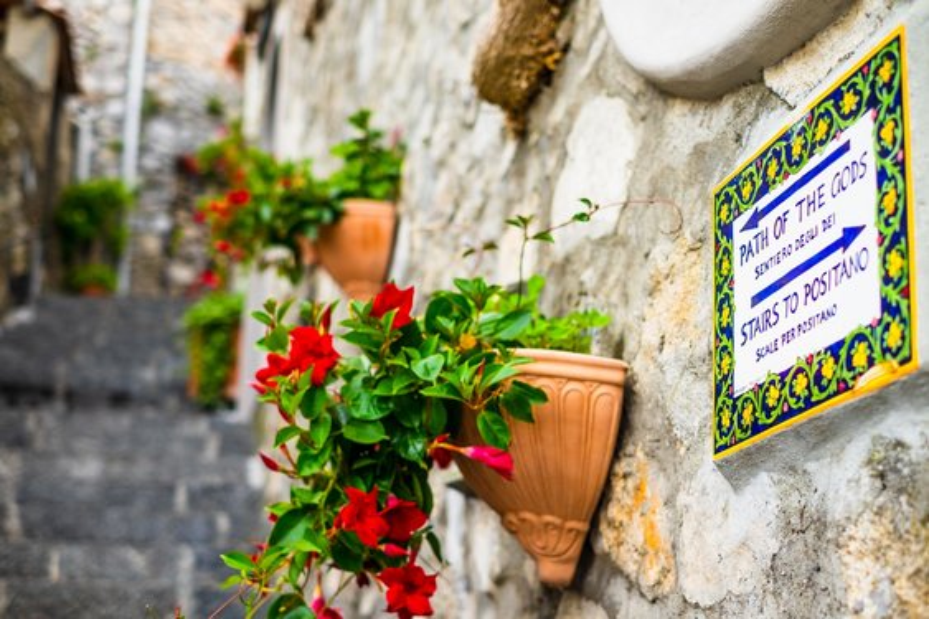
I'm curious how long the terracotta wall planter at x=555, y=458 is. 0.27 m
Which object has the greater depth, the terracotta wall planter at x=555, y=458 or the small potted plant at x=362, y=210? the small potted plant
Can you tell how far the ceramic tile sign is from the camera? 1.71 m
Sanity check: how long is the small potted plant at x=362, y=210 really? 0.39 m
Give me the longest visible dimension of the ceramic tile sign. 0.43 m
